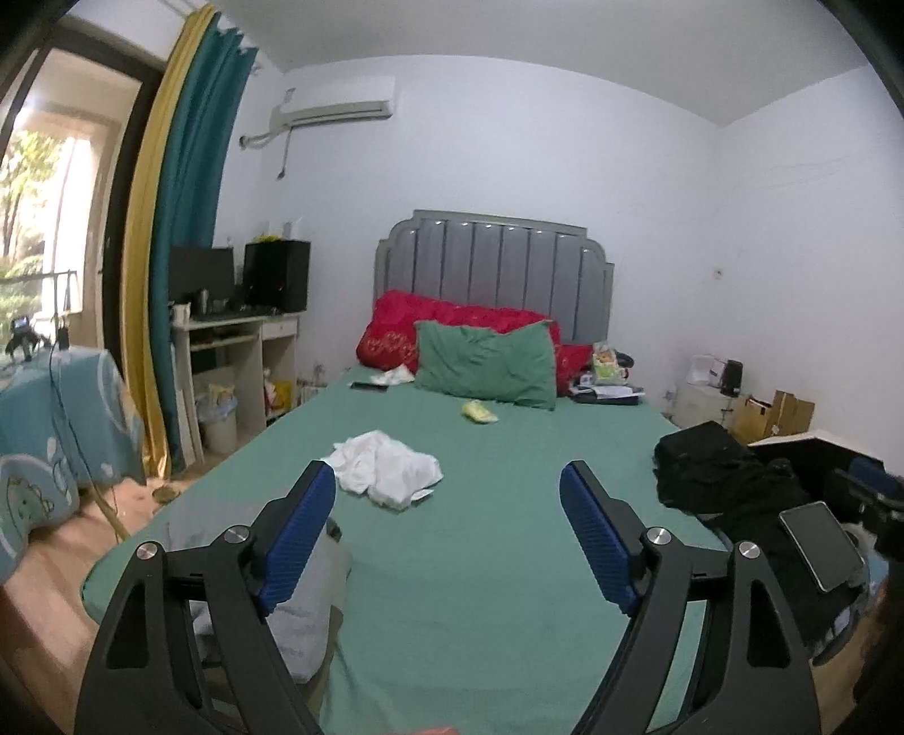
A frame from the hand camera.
- the green pillow located at (463, 360) real-world length: 58.1 centimetres
- farther from lens, the large grey fleece garment located at (299, 623) or the green bed sheet located at (478, 623): the green bed sheet
